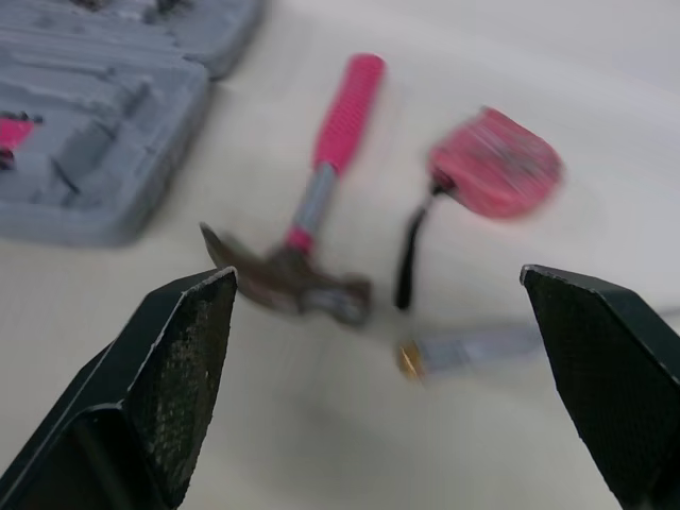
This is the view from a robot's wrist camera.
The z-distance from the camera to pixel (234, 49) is 26.6 cm.
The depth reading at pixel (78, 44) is 24.6 cm.
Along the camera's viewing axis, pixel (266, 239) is 18.0 cm out.
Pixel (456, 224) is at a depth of 19.3 cm.
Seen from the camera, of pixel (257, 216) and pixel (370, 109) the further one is pixel (370, 109).
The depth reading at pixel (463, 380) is 14.5 cm.
